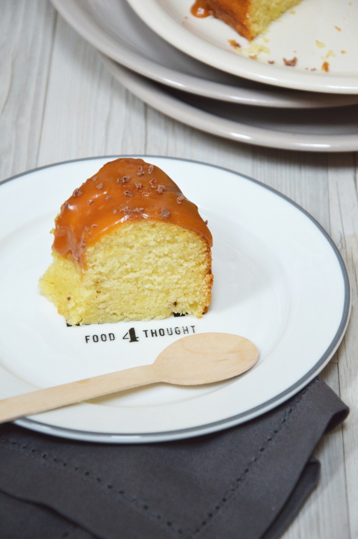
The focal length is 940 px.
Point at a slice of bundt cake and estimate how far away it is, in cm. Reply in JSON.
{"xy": [128, 248], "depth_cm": 47.9}
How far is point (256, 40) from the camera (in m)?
0.64
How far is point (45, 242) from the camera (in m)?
0.52
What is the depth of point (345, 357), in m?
0.49
